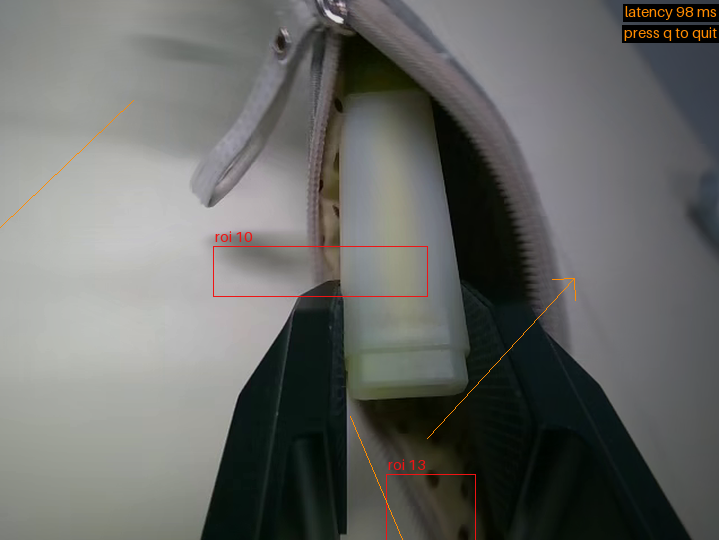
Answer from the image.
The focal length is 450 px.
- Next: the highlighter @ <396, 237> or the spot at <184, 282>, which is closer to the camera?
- In this photo, of the highlighter @ <396, 237> and the spot at <184, 282>, the one closer to the camera is the highlighter @ <396, 237>.
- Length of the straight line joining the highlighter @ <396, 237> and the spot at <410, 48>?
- The highlighter @ <396, 237> and the spot at <410, 48> are 37 millimeters apart.
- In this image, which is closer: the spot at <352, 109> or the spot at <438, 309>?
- In the depth comparison of the spot at <352, 109> and the spot at <438, 309>, the closer one is the spot at <438, 309>.
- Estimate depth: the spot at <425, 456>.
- Along the camera's viewing axis, the spot at <425, 456> is 89 millimeters out.
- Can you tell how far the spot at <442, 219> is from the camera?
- The z-distance from the camera to the spot at <442, 219> is 93 millimeters.
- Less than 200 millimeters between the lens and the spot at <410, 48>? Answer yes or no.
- Yes.
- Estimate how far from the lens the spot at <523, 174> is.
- The depth of the spot at <523, 174> is 86 millimeters.
